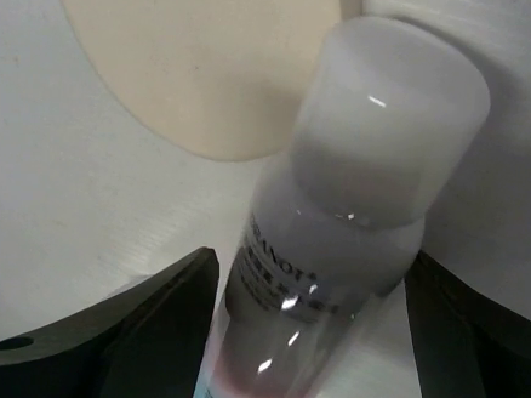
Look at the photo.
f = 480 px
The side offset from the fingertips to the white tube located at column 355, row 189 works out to 0.012 m right.
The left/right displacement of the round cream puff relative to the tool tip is 0.029 m left.
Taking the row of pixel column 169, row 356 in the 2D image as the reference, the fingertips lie above it.
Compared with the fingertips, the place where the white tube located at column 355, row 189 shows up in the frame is higher.
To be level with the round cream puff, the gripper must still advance 0.031 m.
